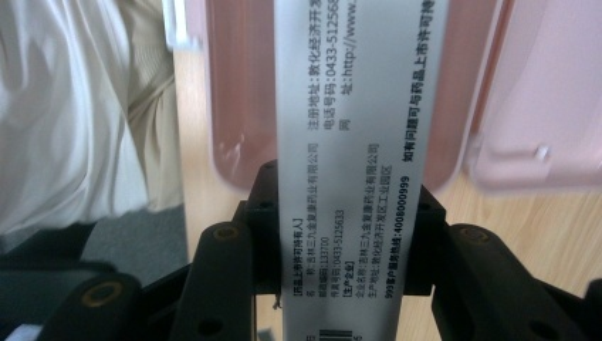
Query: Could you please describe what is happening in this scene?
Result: A black gripper is holding a long white carton printed with Chinese text in front of the camera. Behind it, an open pink plastic container sits on a light wooden surface. Pale fabric, which looks like someone's clothing, is visible on the left.
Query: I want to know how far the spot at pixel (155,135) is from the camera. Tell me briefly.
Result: Around 14 inches.
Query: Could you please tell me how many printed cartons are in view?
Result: Just one.
